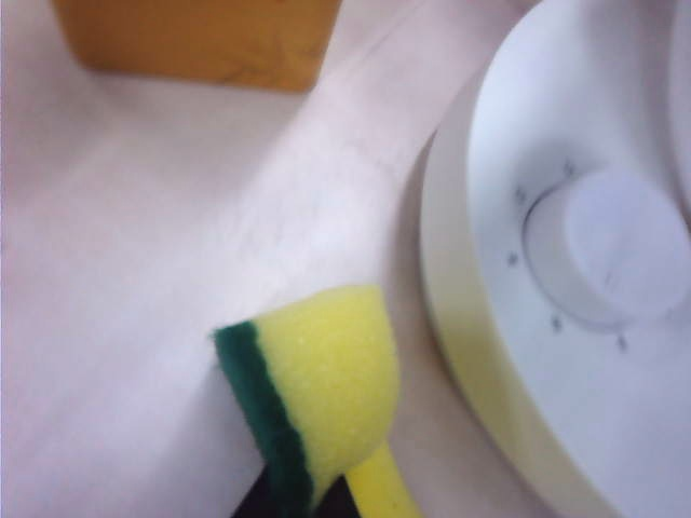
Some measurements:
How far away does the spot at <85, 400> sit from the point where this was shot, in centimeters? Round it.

Depth: 13 centimeters.

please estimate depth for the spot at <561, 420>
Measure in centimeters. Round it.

12 centimeters.

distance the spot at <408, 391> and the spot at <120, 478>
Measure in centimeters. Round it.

Looks like 9 centimeters.

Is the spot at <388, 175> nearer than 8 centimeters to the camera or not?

no

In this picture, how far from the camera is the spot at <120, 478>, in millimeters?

Its depth is about 131 millimeters.

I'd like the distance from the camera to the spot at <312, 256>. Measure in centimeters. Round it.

That's 16 centimeters.

